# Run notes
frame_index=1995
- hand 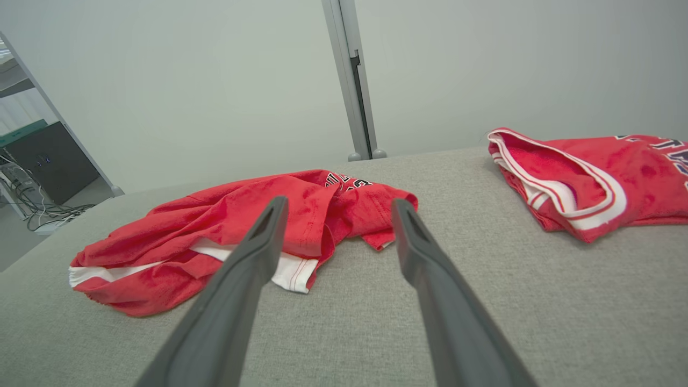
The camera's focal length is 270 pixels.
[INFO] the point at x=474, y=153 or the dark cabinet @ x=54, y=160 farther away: the dark cabinet @ x=54, y=160
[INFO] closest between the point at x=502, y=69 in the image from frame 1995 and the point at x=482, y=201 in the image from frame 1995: the point at x=482, y=201 in the image from frame 1995
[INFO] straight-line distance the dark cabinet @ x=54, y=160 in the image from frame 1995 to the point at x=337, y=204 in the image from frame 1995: 2540 mm
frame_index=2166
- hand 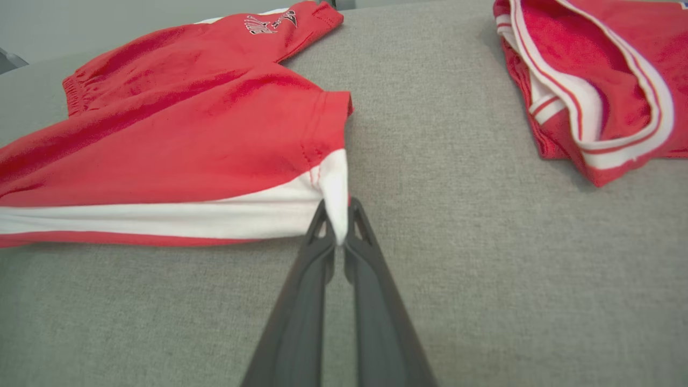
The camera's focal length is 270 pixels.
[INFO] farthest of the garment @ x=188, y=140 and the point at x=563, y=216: the garment @ x=188, y=140
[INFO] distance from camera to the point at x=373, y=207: 166 mm
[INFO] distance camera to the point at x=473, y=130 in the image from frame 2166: 180 mm
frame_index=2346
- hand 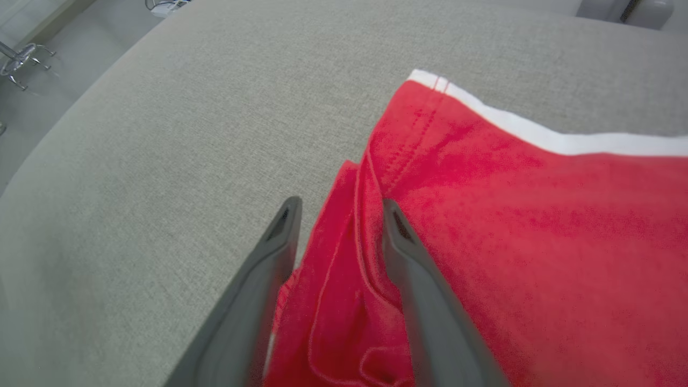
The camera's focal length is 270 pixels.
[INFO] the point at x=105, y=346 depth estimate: 169 mm
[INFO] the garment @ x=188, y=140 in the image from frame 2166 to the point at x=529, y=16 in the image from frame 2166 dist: 271 mm
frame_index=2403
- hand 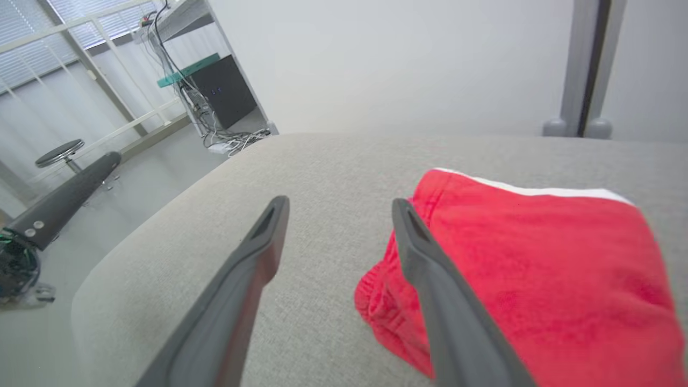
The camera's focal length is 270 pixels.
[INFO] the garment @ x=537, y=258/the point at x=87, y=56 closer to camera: the garment @ x=537, y=258
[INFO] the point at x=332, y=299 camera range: 215 mm
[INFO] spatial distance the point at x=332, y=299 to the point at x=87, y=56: 3125 mm
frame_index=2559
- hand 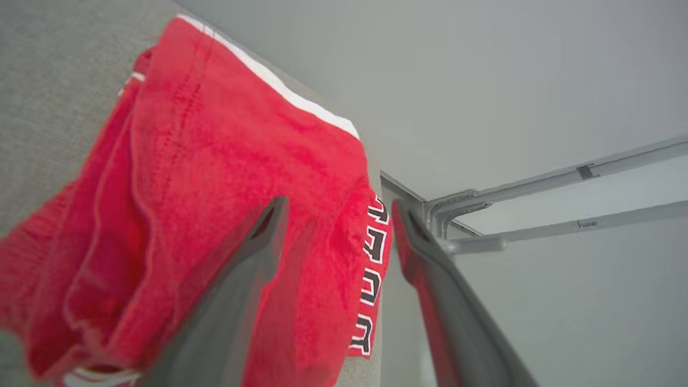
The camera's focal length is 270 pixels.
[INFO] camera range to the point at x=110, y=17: 167 mm
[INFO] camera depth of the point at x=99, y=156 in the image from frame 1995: 933 mm
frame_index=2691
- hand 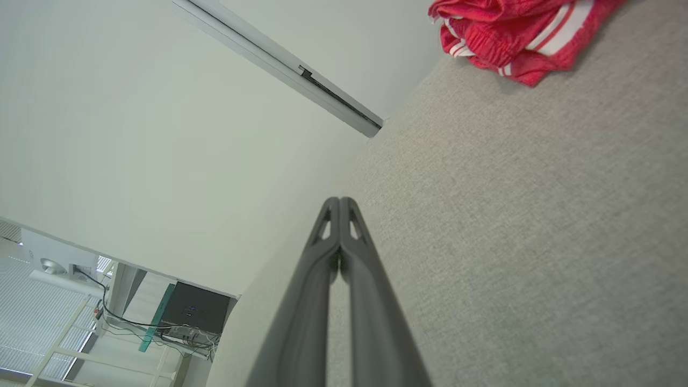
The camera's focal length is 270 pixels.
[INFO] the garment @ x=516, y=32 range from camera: 178 mm
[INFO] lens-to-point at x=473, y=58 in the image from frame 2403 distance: 529 mm
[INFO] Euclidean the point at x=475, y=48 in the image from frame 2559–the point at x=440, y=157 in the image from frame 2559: 304 mm
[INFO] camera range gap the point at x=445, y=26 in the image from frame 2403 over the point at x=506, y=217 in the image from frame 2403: 358 mm
